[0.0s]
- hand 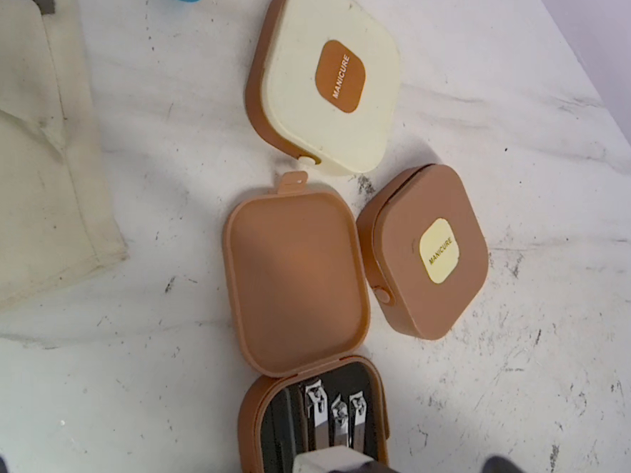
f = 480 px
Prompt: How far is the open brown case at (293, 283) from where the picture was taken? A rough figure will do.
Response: 0.32 meters

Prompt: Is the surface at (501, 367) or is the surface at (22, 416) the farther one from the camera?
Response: The surface at (501, 367)

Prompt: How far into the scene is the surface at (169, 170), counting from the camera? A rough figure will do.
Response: 0.27 meters

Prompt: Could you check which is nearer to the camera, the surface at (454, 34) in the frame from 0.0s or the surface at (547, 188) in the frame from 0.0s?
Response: The surface at (454, 34) in the frame from 0.0s

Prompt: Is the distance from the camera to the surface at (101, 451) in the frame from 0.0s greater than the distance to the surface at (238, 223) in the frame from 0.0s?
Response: No

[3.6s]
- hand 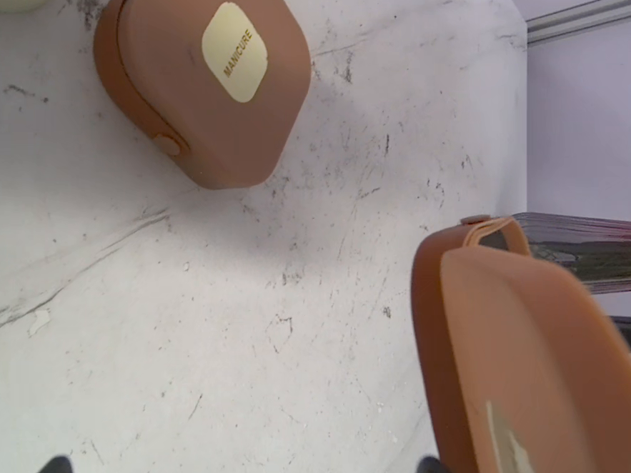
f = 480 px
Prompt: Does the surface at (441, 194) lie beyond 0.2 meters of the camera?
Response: Yes

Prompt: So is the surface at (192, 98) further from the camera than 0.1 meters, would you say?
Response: Yes

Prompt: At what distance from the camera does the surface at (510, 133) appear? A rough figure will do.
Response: 0.71 meters

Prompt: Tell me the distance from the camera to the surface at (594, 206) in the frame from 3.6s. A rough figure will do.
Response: 0.77 meters

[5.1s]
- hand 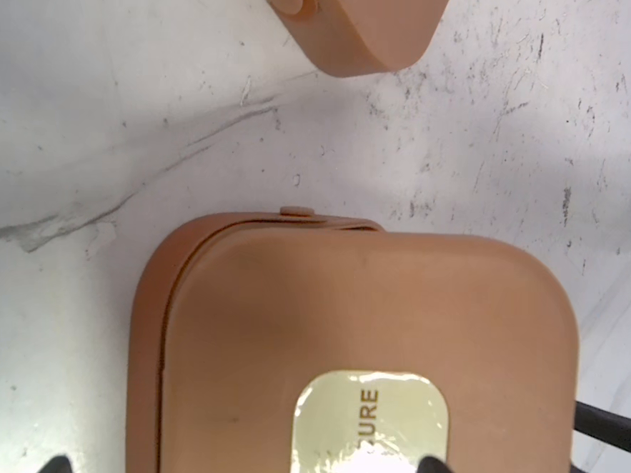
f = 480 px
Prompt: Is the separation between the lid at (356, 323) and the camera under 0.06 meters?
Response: No

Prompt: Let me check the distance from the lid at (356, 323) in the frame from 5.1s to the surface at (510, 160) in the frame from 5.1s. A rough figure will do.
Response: 0.23 meters

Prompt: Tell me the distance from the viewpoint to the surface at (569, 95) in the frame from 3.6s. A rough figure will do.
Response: 0.80 meters

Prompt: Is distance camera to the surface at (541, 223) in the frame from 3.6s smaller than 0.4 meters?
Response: No

